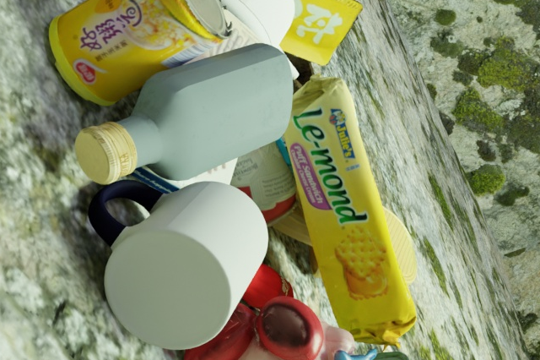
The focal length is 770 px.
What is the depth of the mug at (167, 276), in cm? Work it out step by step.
Edges: (92, 224), (267, 225)
Physical span ≈ 11.3 cm
Span in pixels = √((267 - 92)² + (225 - 224)²) = 175 px
Distance from the camera = focal length × physical span / span in pixels = 770 × 11.3 / 175 = 49.7 cm
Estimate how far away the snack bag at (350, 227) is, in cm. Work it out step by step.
Edges: (311, 77), (397, 346)
Physical span ≈ 25.0 cm
Span in pixels = √((397 - 311)² + (346 - 77)²) = 282 px
Distance from the camera = focal length × physical span / span in pixels = 770 × 25.0 / 282 = 68.3 cm
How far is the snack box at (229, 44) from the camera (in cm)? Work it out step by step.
Edges: (253, 31), (163, 193)
Physical span ≈ 13.8 cm
Span in pixels = √((253 - 163)² + (193 - 31)²) = 185 px
Distance from the camera = focal length × physical span / span in pixels = 770 × 13.8 / 185 = 57.4 cm
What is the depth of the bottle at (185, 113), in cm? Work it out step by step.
Edges: (76, 157), (292, 86)
Physical span ≈ 15.1 cm
Span in pixels = √((292 - 76)² + (157 - 86)²) = 227 px
Distance from the camera = focal length × physical span / span in pixels = 770 × 15.1 / 227 = 51.2 cm
